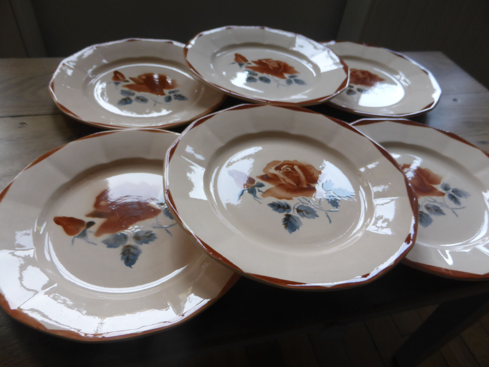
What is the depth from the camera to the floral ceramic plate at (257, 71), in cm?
51.6
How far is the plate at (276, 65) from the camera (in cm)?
51.6
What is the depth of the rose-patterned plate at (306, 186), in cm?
34.3
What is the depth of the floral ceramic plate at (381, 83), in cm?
57.0
